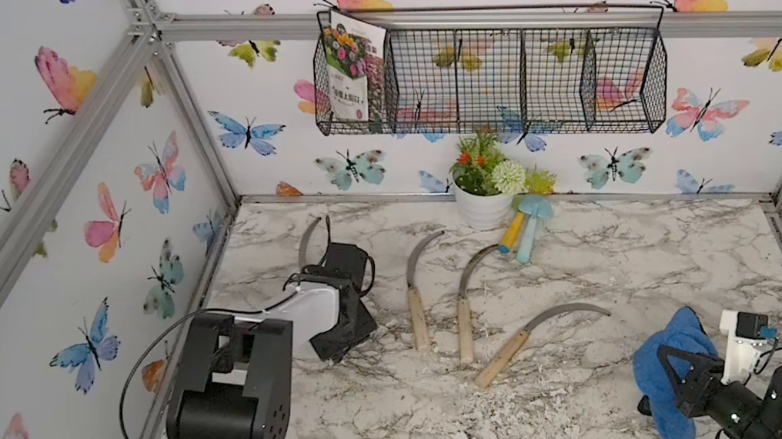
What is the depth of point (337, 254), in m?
0.837
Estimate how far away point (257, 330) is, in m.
0.540
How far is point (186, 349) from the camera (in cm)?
53.6
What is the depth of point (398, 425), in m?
0.918
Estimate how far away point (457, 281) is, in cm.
109.4
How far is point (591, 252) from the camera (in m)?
1.141
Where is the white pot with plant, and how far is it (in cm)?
(487, 184), 107.1 cm
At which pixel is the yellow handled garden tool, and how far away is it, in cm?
(512, 231), 115.4 cm
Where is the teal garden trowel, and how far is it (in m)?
(536, 205), 1.191 m
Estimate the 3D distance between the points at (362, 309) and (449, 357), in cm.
17.2
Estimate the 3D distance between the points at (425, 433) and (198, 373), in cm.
44.9
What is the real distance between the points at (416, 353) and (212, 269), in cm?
49.1
